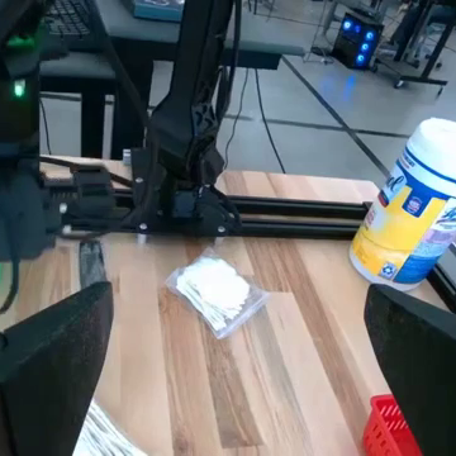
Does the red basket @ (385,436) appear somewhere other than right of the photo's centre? No.
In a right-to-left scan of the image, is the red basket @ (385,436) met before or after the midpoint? Before.
